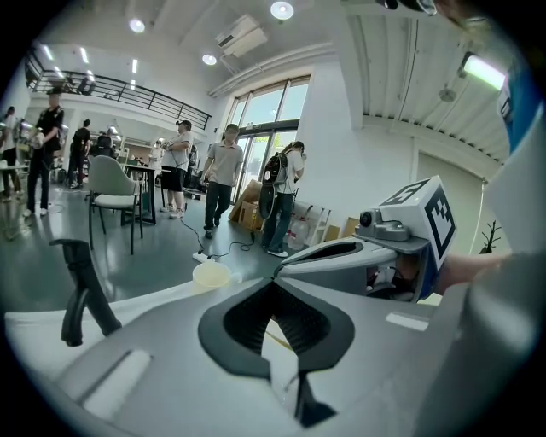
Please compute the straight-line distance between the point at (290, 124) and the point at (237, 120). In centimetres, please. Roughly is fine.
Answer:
approx 261 centimetres
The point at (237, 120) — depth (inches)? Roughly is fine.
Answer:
About 167 inches.
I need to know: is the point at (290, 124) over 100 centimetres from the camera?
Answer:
Yes.
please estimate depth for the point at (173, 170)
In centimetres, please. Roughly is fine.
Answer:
The camera is 170 centimetres from the point at (173, 170).
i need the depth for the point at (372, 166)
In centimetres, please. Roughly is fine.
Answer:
Somewhere near 181 centimetres.
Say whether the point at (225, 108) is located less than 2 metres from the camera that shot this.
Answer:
No.
